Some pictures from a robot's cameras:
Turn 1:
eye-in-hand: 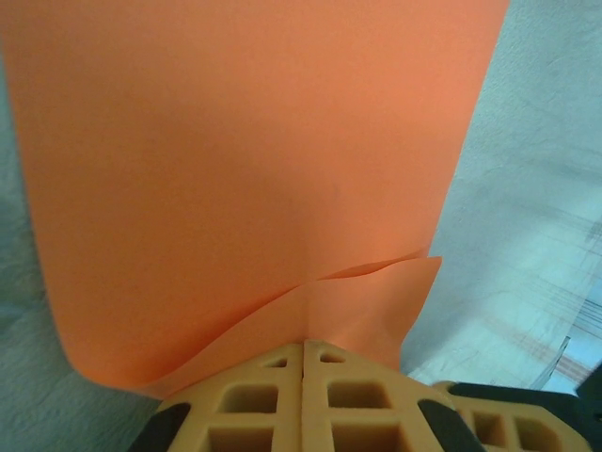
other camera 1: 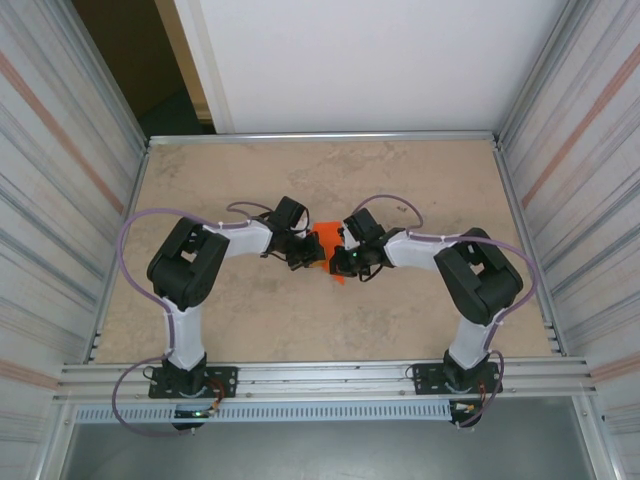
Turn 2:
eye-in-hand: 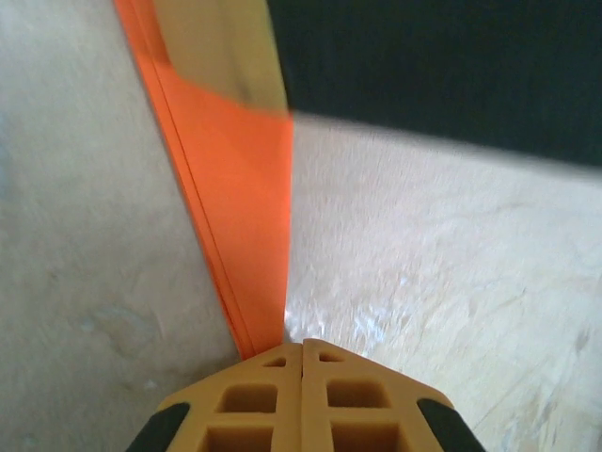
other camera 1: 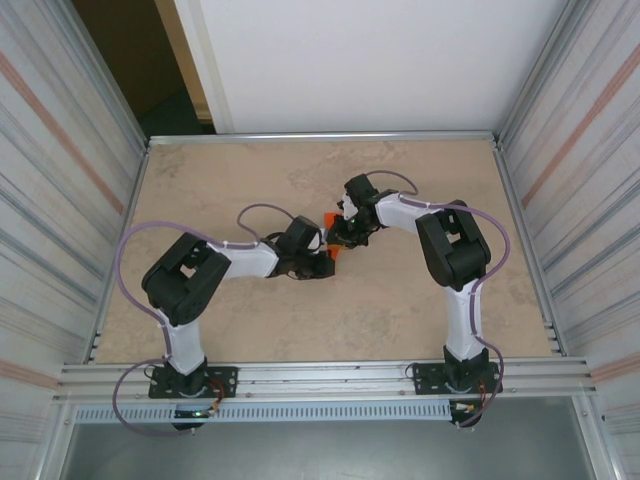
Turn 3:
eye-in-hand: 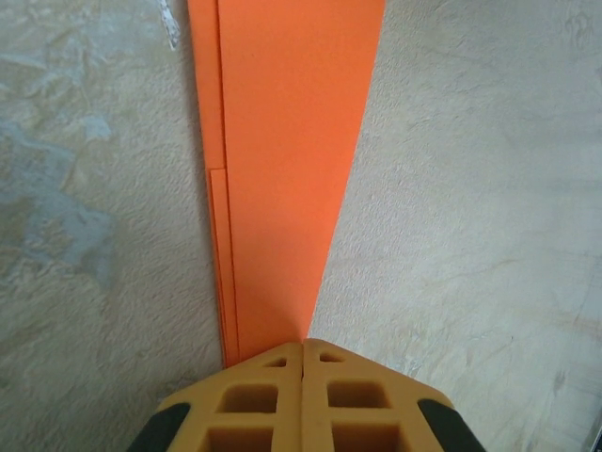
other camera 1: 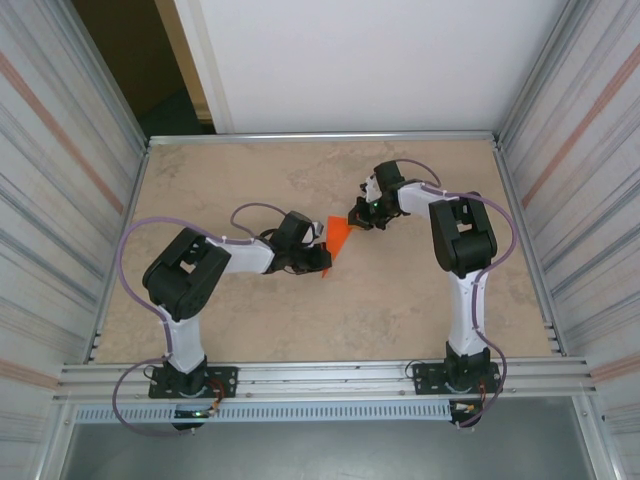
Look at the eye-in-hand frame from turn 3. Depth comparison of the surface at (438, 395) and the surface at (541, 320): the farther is the surface at (541, 320).
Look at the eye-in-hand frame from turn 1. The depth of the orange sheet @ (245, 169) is 0.062 m.
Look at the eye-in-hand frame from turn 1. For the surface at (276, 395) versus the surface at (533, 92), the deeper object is the surface at (533, 92).
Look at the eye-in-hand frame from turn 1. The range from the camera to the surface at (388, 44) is 0.069 m.
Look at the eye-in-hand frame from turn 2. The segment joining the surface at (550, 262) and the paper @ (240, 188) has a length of 0.184 m.
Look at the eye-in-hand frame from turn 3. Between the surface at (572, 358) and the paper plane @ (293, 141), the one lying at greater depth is the surface at (572, 358).
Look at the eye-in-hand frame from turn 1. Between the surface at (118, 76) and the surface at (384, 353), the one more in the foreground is the surface at (118, 76).
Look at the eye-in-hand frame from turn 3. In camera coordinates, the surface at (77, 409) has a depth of 0.065 m.
